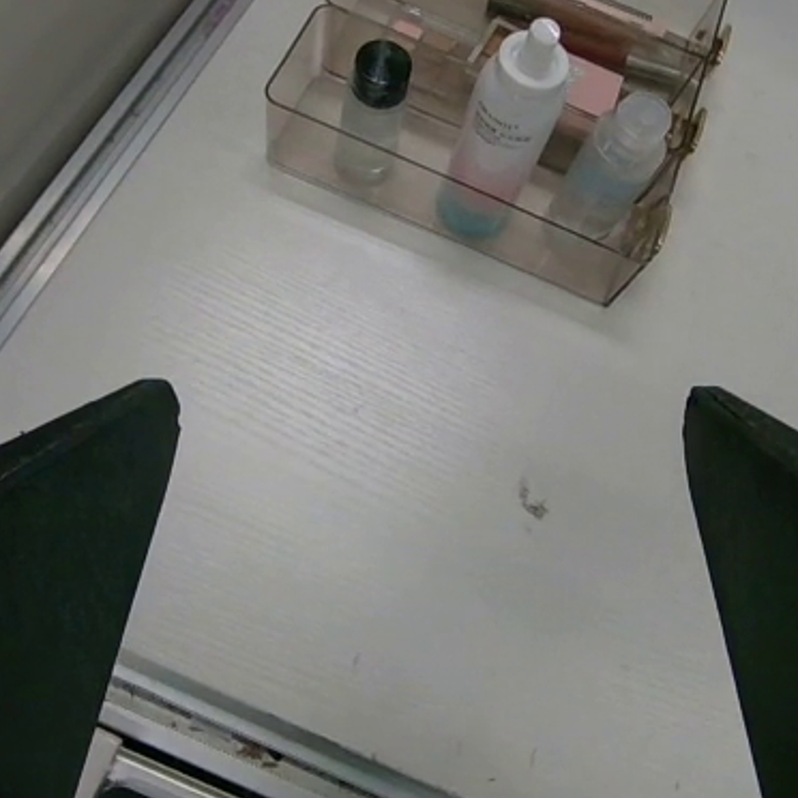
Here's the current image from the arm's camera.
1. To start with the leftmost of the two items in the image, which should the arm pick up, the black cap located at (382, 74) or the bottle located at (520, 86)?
the black cap
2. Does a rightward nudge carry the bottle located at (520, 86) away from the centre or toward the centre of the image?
away from the centre
